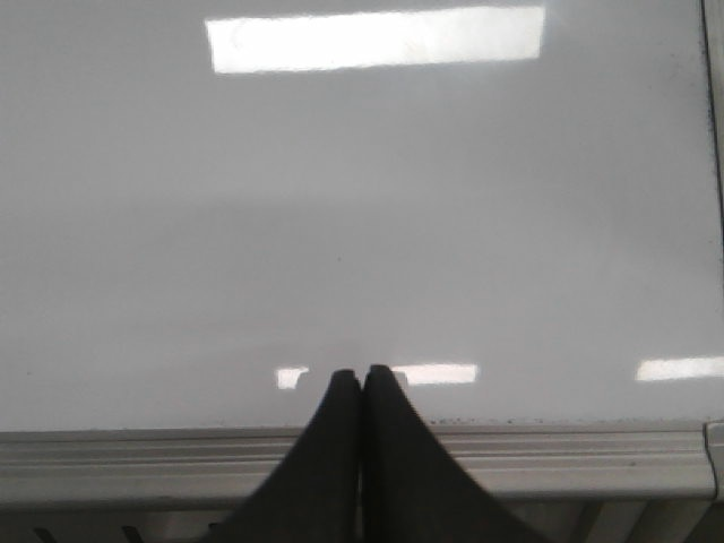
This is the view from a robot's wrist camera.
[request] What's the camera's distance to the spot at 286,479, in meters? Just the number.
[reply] 0.074
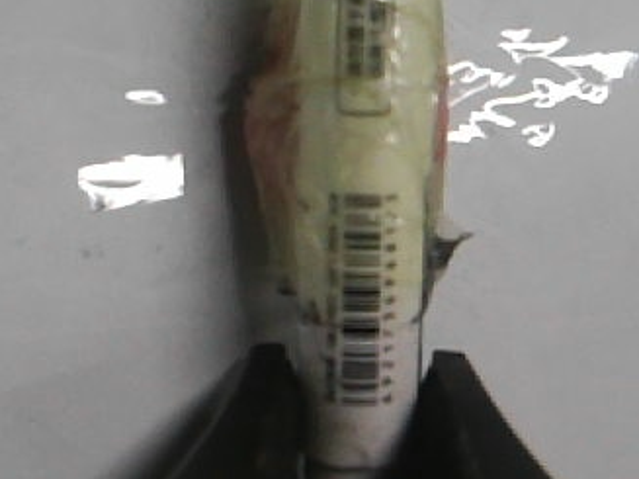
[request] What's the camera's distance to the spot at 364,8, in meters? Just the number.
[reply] 0.092
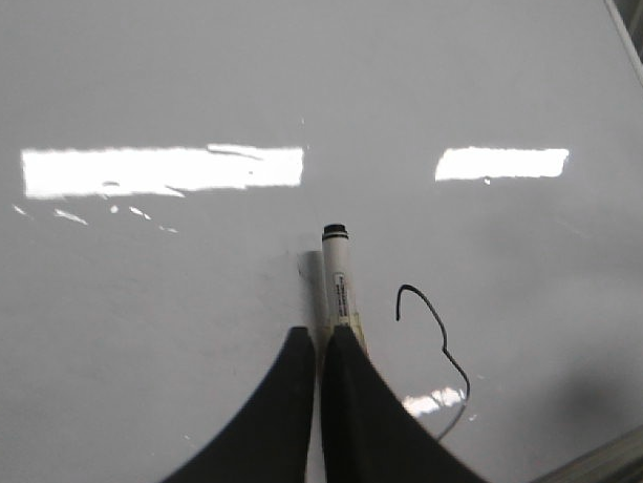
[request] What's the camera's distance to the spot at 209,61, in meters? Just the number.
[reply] 0.308
